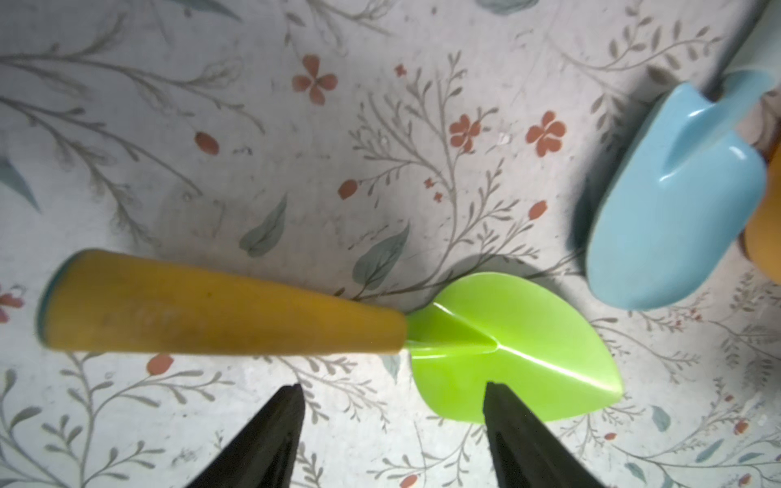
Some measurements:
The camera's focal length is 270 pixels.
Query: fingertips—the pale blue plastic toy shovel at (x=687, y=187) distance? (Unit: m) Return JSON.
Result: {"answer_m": 0.162}
